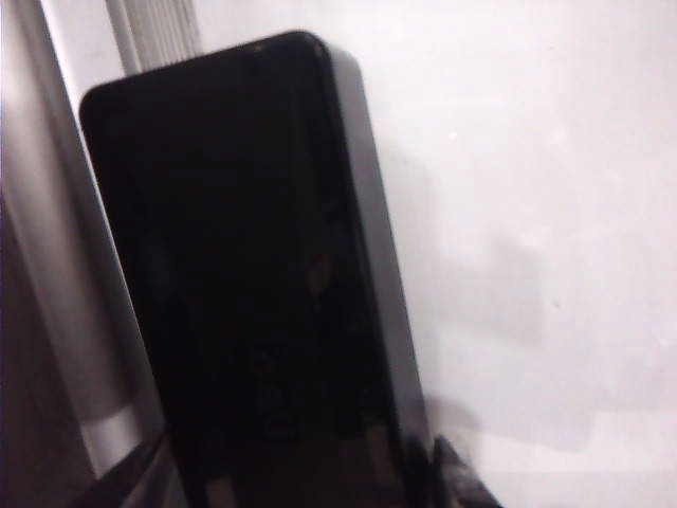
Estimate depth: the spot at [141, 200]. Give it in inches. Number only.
3.7

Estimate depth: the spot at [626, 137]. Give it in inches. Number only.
3.8

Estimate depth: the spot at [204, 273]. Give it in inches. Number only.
3.7

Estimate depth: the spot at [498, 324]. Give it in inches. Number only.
4.3

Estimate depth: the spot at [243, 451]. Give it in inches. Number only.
4.0

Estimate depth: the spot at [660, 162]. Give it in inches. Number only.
3.8

